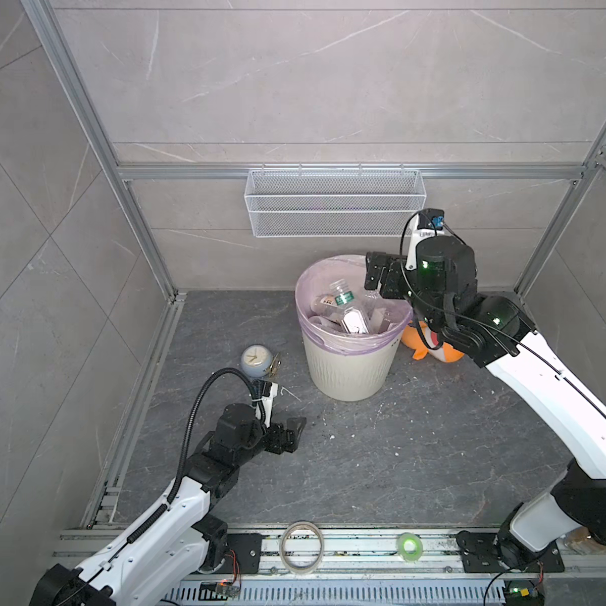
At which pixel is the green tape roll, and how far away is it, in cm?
(410, 546), 76.8 cm
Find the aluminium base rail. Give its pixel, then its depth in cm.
(253, 567), 73.4 cm
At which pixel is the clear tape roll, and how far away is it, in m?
(295, 524), 0.773 m
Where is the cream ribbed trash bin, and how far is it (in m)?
(366, 373), 0.852 m
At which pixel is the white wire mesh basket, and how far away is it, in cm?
(287, 208), 95.2 cm
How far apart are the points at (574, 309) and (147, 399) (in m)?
1.164
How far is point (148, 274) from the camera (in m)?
1.149
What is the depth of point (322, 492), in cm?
83.4
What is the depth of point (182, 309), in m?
1.199
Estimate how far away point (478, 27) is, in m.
0.716
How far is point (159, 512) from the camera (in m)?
0.518
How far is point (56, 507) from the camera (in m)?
0.771
